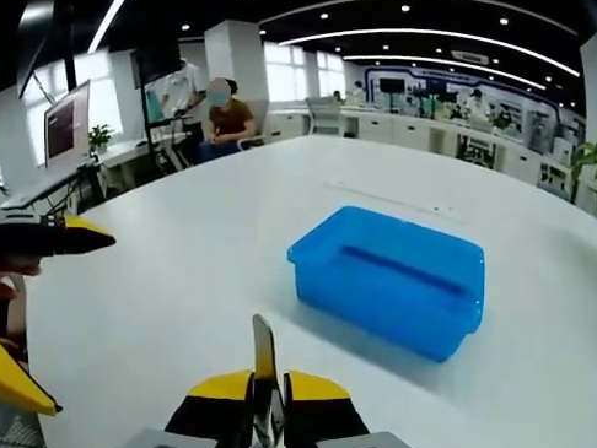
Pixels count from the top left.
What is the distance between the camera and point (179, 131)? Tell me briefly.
That's 1.99 meters.
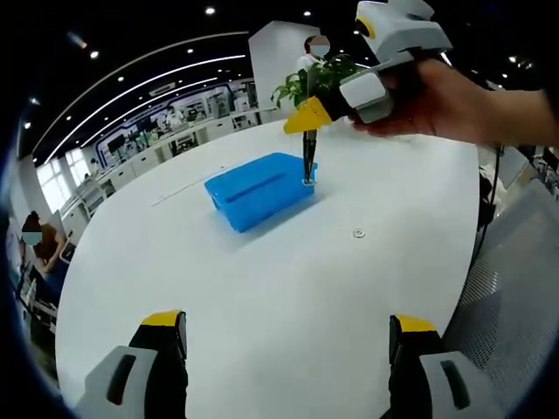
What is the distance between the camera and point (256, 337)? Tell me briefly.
That's 0.15 meters.
